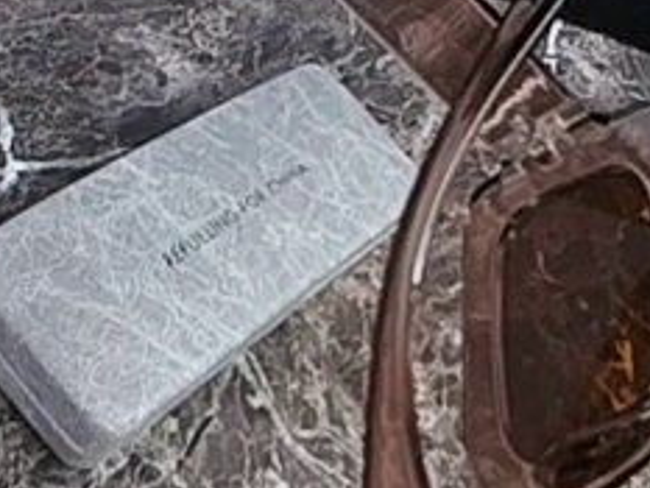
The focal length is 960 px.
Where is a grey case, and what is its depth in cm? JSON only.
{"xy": [129, 285], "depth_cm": 25.0}
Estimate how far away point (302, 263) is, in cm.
29.0
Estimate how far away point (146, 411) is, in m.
0.236
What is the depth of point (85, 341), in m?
0.235
